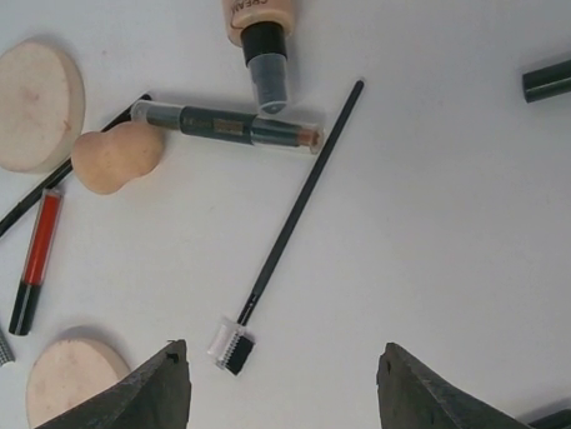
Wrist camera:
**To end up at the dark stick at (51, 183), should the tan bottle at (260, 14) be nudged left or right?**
left

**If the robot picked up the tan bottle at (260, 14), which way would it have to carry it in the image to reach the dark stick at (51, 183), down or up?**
down

